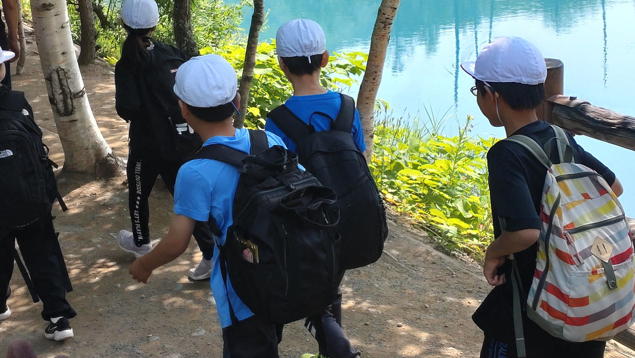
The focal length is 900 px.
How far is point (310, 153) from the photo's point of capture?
3491 millimetres

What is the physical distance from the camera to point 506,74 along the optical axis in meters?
3.05

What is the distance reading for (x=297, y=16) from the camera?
27.1 metres

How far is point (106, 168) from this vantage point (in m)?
6.46

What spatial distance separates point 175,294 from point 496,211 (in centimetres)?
269

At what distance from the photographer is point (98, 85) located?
9842mm

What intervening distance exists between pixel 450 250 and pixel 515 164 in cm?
364

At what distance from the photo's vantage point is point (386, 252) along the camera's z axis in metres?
6.18

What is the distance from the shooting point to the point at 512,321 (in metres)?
3.20

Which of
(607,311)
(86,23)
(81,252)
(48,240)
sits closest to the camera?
(607,311)

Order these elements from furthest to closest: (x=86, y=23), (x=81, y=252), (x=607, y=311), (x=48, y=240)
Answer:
(x=86, y=23) > (x=81, y=252) > (x=48, y=240) > (x=607, y=311)

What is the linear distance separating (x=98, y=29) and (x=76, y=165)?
9610mm

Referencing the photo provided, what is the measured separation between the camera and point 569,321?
2971mm

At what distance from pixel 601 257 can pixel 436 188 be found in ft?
16.6

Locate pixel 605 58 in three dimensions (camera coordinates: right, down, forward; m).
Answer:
(7.04, -2.95, 22.19)

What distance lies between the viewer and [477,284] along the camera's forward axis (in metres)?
5.97

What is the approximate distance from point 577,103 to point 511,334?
2.03 m

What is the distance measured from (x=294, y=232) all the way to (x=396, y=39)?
22.7 meters

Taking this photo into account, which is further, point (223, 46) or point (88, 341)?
point (223, 46)

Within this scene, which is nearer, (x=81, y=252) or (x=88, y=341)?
(x=88, y=341)

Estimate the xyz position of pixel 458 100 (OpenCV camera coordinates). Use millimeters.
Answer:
(2833, -1595, 18223)

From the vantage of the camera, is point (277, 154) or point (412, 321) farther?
point (412, 321)

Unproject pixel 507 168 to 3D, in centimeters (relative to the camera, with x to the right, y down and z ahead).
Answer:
(62, -4, 298)
